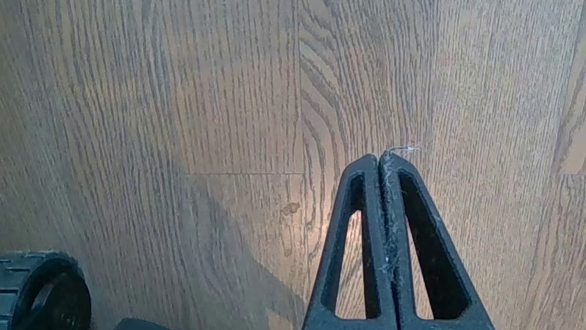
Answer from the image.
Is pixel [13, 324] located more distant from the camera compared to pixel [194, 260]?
nope
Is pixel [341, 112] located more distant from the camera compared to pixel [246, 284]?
nope
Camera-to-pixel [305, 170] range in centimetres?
I'd estimate 48.0 centimeters.
